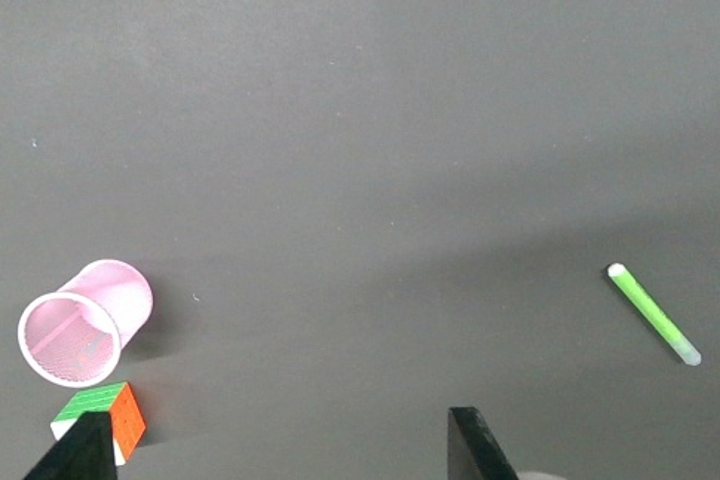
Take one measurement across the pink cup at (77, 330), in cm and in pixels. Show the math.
Physical span: about 12.7 cm
Endpoints: (37, 371), (137, 270)
Span in pixels = sqrt((137 - 37)^2 + (371 - 270)^2) = 142 px
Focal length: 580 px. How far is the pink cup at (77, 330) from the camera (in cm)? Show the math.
Distance = focal length * physical span / span in pixels = 580 * 12.7 / 142 = 51.9 cm
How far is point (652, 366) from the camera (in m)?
0.565
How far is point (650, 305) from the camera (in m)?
0.535
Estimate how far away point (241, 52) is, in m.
0.507
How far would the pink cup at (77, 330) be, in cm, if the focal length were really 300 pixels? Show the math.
Distance = focal length * physical span / span in pixels = 300 * 12.7 / 142 = 26.8 cm
